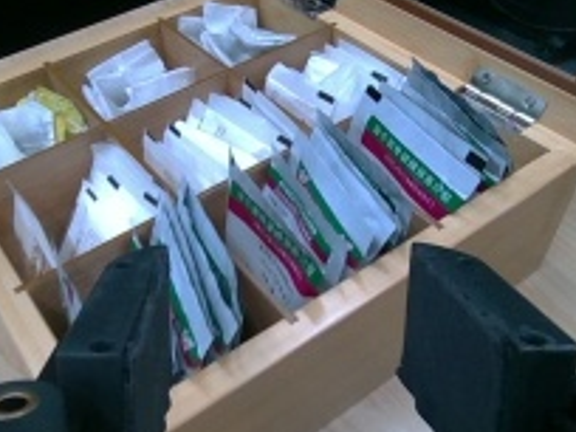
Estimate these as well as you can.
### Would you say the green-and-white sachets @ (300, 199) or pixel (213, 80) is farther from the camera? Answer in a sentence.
Of the green-and-white sachets @ (300, 199) and pixel (213, 80), the camera is farther from pixel (213, 80).

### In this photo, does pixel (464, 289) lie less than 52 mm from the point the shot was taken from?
no

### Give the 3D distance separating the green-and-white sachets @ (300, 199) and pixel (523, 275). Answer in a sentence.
The estimated distance from pixel (523, 275) to the green-and-white sachets @ (300, 199) is 135 mm.

